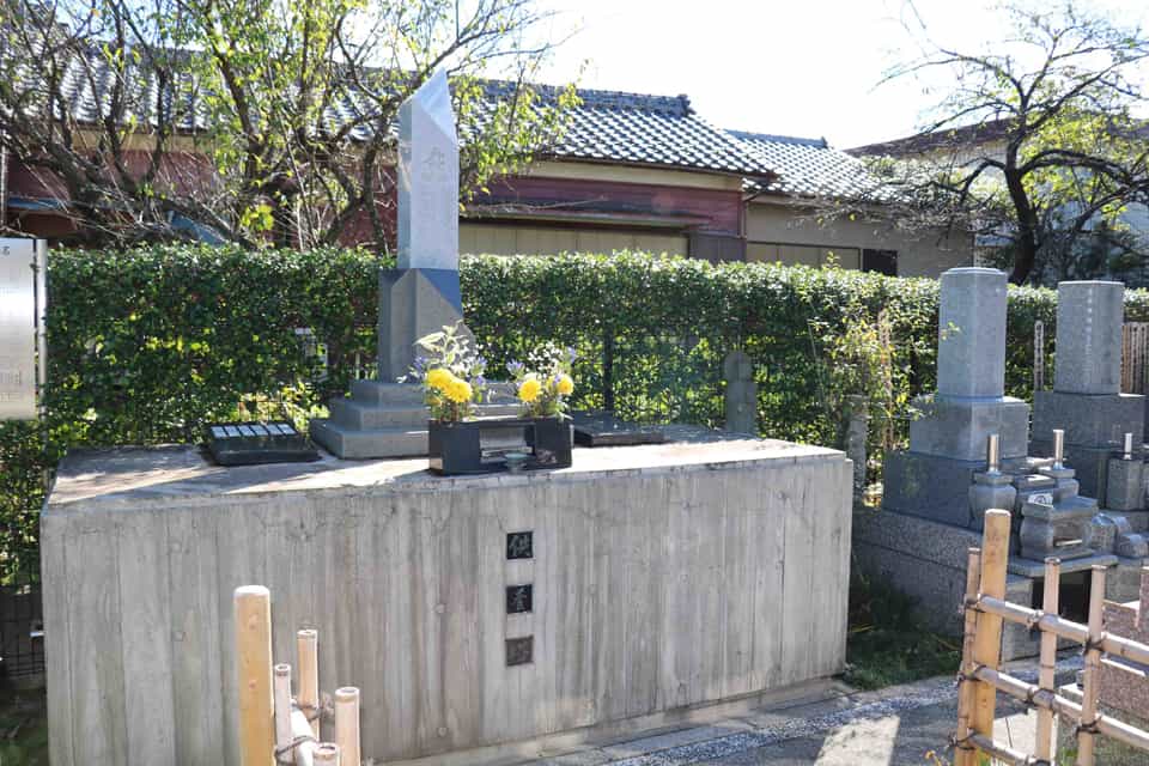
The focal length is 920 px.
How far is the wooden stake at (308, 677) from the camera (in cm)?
222.7
